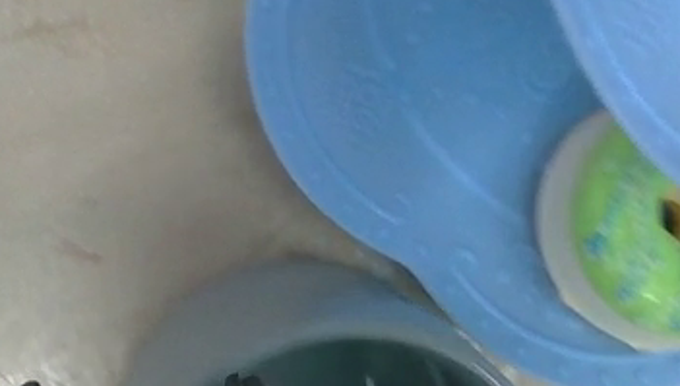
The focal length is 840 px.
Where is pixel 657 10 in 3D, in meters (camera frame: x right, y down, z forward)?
(0.049, -0.028, 0.144)

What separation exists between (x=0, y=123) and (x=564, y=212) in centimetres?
15.9

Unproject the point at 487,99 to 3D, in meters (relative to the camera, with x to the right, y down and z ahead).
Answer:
(0.041, -0.026, 0.254)

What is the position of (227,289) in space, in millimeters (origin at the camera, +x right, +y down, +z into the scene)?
(-33, 28, 240)

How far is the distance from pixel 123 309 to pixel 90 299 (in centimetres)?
1.0

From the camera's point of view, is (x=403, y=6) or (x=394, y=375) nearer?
(x=394, y=375)

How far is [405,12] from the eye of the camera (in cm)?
24.9

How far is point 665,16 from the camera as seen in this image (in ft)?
0.47

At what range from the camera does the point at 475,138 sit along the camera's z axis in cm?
25.3

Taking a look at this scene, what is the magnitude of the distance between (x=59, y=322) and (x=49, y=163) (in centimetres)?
4.7

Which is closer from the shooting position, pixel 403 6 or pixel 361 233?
pixel 361 233

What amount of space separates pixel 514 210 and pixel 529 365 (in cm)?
4.4

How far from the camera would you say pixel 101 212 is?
0.776 feet

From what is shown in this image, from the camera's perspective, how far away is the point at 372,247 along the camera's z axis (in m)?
0.23

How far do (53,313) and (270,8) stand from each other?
10.6 centimetres

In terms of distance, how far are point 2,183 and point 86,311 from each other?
0.04 m

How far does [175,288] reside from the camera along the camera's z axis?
0.789 ft

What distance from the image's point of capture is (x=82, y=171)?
23.6 centimetres

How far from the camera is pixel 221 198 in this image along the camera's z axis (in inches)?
9.58

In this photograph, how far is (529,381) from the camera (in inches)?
10.29
